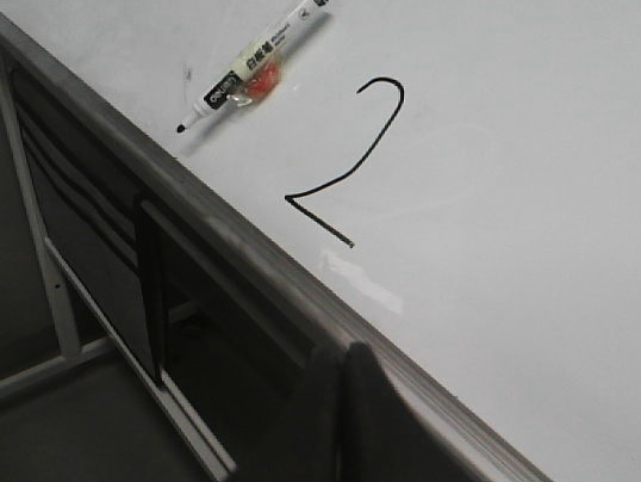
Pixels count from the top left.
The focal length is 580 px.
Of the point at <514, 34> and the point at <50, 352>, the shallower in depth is the point at <514, 34>.
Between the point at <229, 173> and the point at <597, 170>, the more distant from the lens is the point at <229, 173>.
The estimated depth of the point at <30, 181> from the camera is 992mm.
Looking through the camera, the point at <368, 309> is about 299mm away.
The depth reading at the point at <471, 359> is 262mm.
